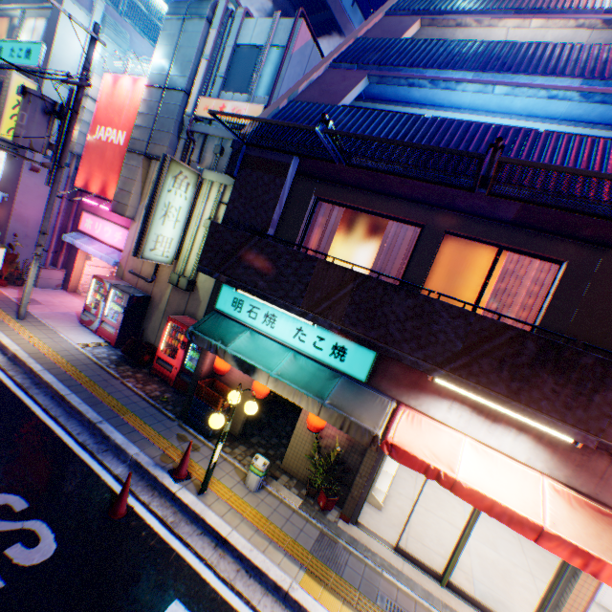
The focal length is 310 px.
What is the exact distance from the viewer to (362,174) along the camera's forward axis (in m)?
6.16

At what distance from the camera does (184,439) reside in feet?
25.6

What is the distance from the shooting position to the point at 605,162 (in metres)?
4.81

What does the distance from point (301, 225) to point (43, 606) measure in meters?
7.73

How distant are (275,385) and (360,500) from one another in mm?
3357

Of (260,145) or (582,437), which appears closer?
(582,437)

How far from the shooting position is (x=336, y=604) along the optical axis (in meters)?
5.18

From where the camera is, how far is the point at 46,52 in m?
12.2

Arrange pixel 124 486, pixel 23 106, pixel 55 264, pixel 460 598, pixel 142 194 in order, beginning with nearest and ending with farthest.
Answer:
pixel 124 486
pixel 460 598
pixel 23 106
pixel 142 194
pixel 55 264

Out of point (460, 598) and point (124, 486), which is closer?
point (124, 486)

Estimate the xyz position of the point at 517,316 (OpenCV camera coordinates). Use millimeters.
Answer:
(4194, 218, 6059)

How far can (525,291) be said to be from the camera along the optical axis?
6.00 metres

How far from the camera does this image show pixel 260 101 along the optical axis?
10.2 m

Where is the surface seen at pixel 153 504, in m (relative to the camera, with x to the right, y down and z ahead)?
(-2.98, 3.88, 5.98)

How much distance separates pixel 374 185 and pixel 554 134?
3164mm

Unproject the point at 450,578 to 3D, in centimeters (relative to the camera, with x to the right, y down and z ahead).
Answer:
(313, 587, 660)

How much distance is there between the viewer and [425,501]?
894cm

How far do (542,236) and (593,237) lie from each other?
2.29 feet

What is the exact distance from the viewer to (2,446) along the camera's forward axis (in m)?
6.04

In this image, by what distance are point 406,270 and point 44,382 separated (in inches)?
381

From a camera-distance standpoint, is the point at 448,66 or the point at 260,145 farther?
the point at 448,66

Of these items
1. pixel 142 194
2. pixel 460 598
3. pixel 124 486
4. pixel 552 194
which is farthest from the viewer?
pixel 142 194

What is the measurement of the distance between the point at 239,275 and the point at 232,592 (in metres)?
5.62
